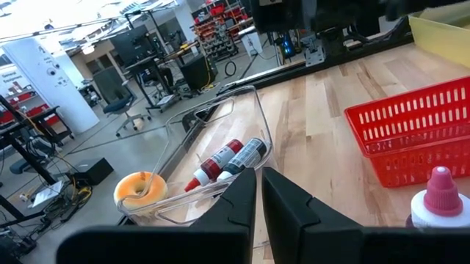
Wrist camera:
Suppose the left side of the image were blacked out. Would the pink cap @ 443,201 be hidden?
a) yes
b) no
Answer:
b
To pan the camera from the pink cap @ 443,201 toward the bottle @ 206,174, which way should it turn, right or left?
a) left
b) right
Answer:
a
If a depth map placed the pink cap @ 443,201 at the distance where the bottle @ 206,174 really is, would the mapped distance for the pink cap @ 443,201 be too high or too low?
a) too high
b) too low
Answer:
a
Would the bottle @ 206,174 need a longer hook than the pink cap @ 443,201 to pull it in to the camera?
a) yes
b) no
Answer:
a
